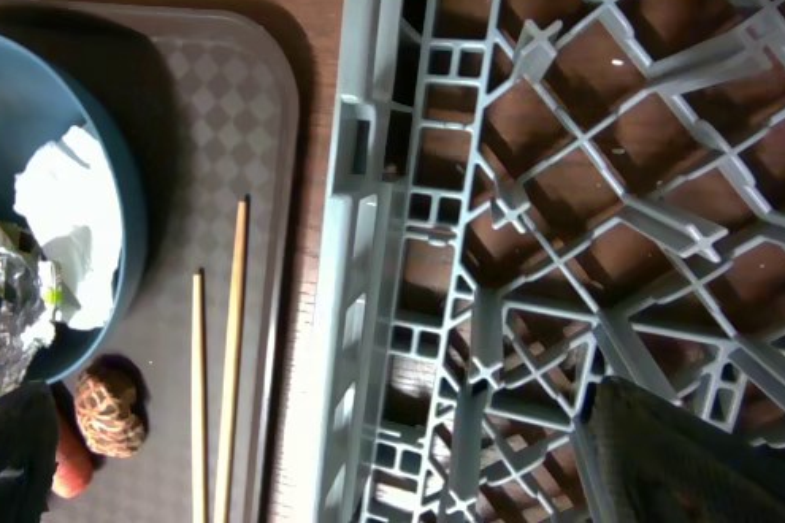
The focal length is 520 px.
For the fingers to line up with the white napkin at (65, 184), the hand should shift 15 centimetres left.
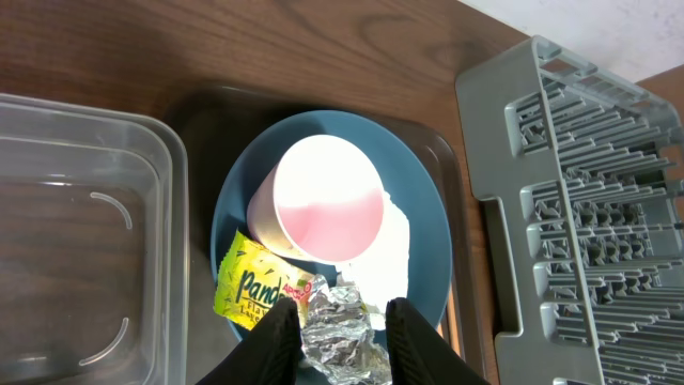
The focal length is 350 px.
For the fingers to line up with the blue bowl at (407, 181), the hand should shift 6 centimetres right.
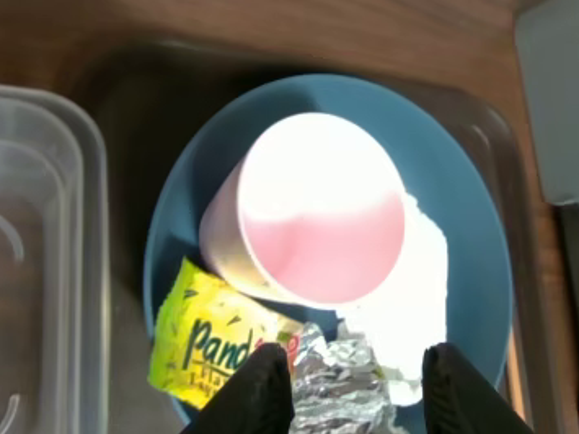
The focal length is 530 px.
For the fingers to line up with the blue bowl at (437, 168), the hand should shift 5 centimetres right.
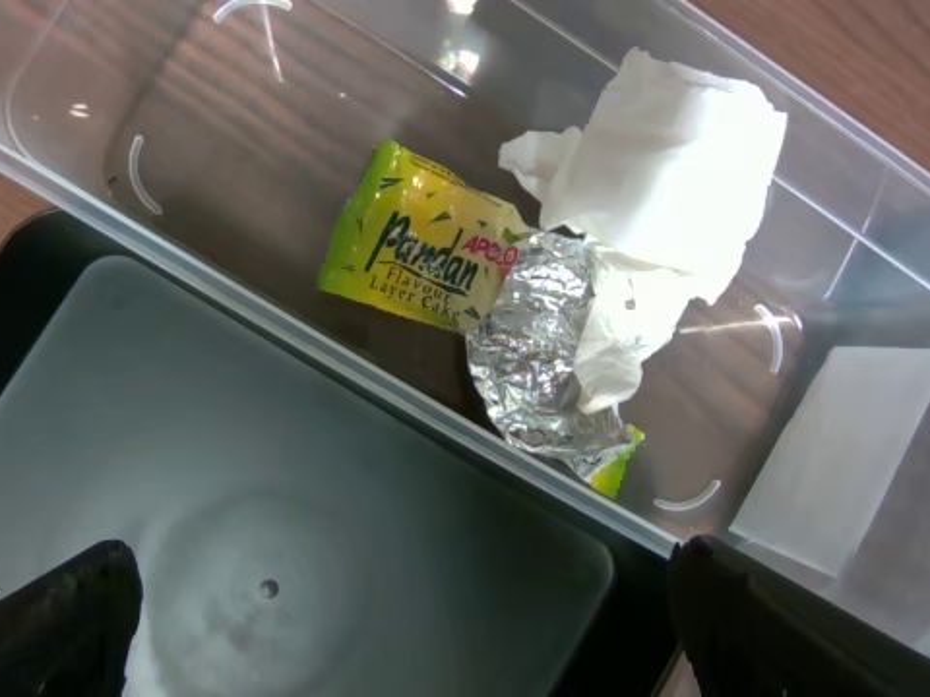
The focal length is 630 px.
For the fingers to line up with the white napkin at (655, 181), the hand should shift 8 centimetres right.
